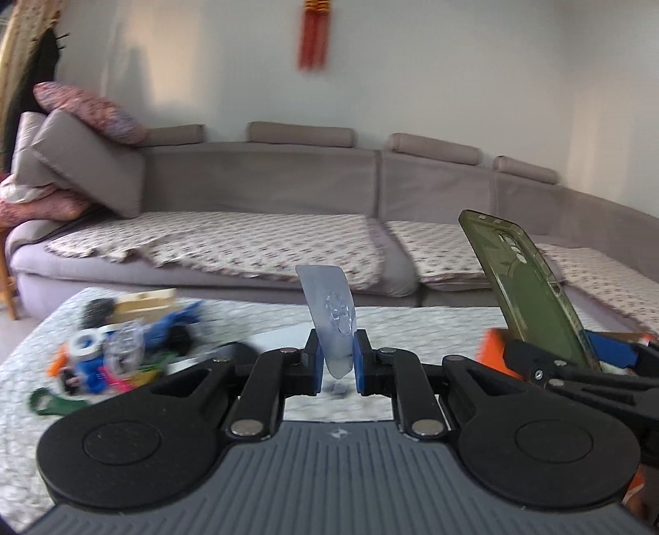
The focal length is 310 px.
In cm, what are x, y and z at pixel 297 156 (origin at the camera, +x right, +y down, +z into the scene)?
(-16.9, -43.7, 117.7)

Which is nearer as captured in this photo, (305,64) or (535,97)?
(305,64)

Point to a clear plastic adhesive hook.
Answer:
(331, 312)

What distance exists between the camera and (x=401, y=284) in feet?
2.468

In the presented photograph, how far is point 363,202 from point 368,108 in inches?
16.70

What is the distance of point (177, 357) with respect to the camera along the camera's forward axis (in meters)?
0.282

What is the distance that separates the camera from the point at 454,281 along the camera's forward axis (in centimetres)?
76.5

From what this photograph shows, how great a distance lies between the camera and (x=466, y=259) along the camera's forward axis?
2.646 ft

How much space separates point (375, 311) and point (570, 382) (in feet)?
1.115

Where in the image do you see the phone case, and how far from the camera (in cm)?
(531, 284), 15.7 cm

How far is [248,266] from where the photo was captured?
68.5cm

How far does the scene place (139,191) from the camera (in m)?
1.017

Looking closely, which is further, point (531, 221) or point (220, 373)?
point (531, 221)

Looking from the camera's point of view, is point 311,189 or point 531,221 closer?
point 311,189

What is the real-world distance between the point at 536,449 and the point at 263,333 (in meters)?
0.337

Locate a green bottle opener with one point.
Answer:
[53, 401]

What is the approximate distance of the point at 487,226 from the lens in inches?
6.98

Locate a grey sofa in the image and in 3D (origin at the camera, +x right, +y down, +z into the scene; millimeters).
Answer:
(263, 185), at (-307, -322, 1191)

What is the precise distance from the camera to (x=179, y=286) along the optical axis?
674mm

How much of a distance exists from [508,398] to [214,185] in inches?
50.57

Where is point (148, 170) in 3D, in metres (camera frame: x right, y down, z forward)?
(-0.816, -0.406, 1.088)
